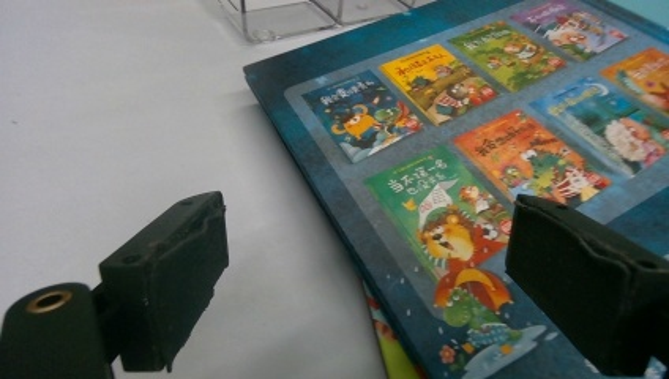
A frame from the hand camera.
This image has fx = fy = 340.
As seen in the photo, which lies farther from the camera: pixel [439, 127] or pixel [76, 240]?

Pixel [439, 127].

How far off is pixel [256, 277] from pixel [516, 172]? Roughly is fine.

5 in.

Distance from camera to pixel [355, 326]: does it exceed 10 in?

Nope.

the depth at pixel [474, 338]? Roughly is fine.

4 in.

